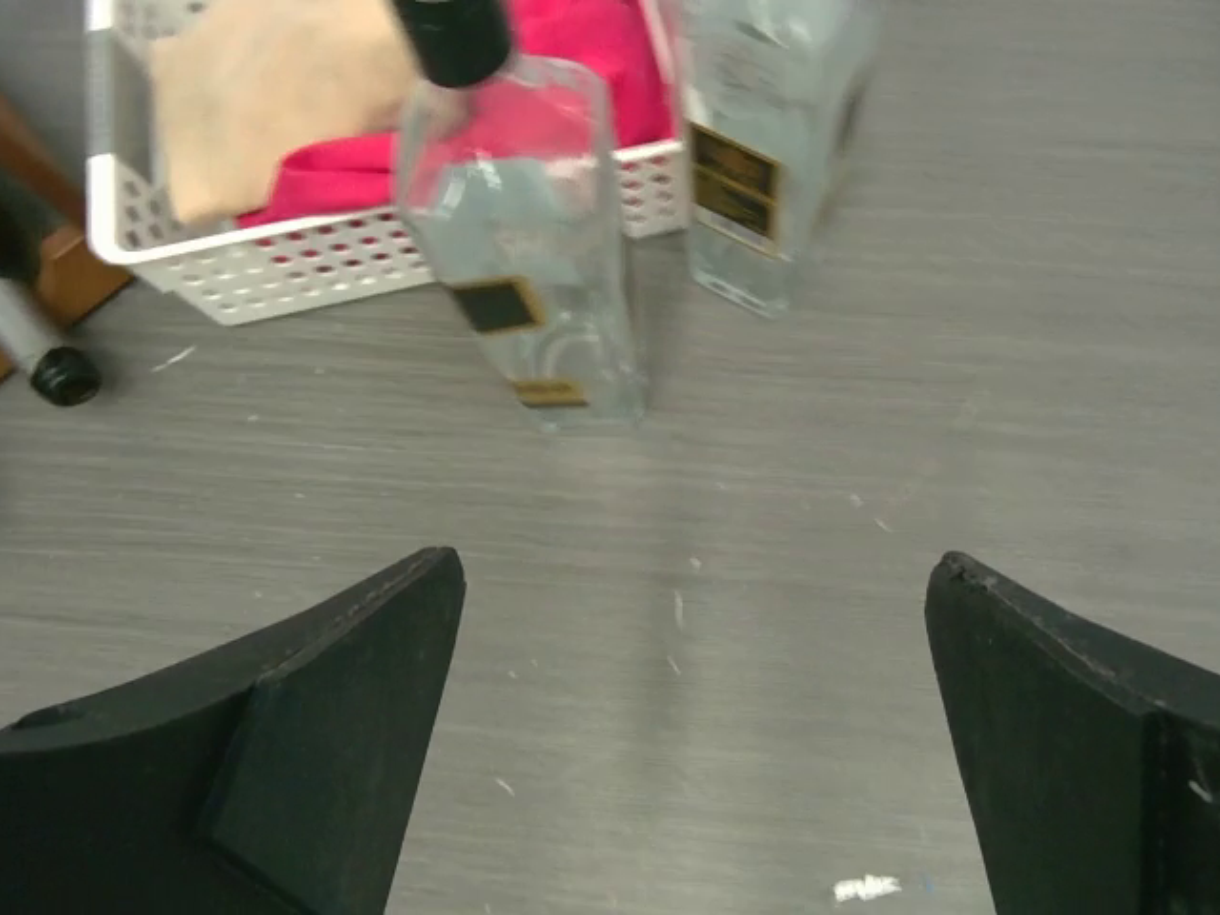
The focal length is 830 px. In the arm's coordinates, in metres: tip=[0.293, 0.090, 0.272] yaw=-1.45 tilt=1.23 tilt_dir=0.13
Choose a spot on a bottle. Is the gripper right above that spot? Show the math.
Bottle: pixel (508, 172)
Where the gripper would land: (710, 696)
Error right in the picture ≈ -0.056 m
Error up in the picture ≈ 0.132 m
Picture right, in the arm's axes = (cos(yaw), sin(yaw)) = (cos(-1.45), sin(-1.45)) = (0.121, -0.993)
Picture up, in the arm's axes = (-sin(yaw), cos(yaw)) = (0.993, 0.121)
Move = error right × picture right + error up × picture up = -0.056 × (0.121, -0.993) + 0.132 × (0.993, 0.121) = (0.124, 0.072) m
Target = tip + move = (0.293, 0.090) + (0.124, 0.072) = (0.417, 0.162) m
Distance to move = √(0.124² + 0.072²) = 0.143 m
Lined up (within 0.02 m)? 0.143 ≥ 0.02, so no
